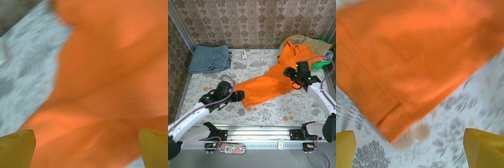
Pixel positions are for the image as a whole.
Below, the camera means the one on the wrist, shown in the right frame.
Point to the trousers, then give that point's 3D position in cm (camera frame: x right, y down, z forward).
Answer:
(412,54), at (-1.3, -5.1, 26.0)

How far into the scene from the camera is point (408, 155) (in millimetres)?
246

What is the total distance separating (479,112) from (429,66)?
16.2 cm

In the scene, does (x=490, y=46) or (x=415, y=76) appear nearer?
(x=415, y=76)

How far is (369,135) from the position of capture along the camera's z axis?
21.8 centimetres

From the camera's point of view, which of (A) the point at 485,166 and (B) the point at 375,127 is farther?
(B) the point at 375,127

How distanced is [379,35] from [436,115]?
0.561 ft

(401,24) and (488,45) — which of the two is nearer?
(401,24)

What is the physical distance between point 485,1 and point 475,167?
1.073ft

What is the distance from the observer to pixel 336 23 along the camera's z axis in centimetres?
20.3

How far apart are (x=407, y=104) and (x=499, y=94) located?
26.5 centimetres

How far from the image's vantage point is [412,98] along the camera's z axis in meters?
0.24

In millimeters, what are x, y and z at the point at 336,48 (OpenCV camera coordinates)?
(-118, -51, 202)

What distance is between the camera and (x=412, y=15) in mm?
253

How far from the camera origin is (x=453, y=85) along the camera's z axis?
11.80 inches

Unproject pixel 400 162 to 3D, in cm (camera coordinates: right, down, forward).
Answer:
(-3.0, 12.4, 23.7)

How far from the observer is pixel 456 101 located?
1.030ft

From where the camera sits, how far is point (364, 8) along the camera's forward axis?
0.726ft
